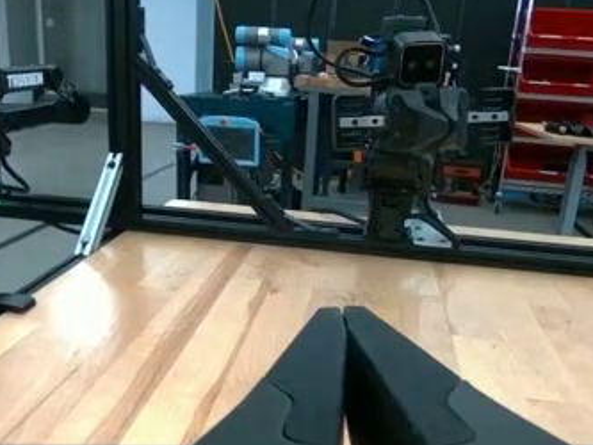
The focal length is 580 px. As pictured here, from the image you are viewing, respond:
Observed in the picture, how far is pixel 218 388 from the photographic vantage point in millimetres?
431

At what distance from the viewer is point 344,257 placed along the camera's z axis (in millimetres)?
748

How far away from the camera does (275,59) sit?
117.80 inches

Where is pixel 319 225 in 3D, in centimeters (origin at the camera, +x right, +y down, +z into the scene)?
(3.2, 0.4, 81.9)

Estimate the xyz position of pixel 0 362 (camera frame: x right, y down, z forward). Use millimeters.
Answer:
(-235, 111, 445)

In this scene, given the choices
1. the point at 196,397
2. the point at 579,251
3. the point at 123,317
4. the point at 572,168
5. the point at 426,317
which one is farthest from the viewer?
the point at 572,168

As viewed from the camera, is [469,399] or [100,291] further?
[100,291]

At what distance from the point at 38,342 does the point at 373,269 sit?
390mm

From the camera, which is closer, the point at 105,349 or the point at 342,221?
the point at 105,349

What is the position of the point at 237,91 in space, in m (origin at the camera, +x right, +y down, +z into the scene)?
(-0.306, -0.673, 2.969)

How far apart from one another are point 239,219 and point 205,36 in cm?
457.8

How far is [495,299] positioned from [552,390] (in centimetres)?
18.5

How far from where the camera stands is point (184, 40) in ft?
16.542

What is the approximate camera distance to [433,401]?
0.224 feet

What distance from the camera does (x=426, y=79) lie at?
0.581 metres

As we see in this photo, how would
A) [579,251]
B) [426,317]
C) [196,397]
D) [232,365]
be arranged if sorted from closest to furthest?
1. [196,397]
2. [232,365]
3. [426,317]
4. [579,251]

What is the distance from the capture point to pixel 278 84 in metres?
2.927

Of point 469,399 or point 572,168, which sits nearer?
point 469,399

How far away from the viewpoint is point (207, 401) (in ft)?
1.360

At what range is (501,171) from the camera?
11.940ft

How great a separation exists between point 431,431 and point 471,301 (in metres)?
0.596

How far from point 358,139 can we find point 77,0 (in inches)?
196.04
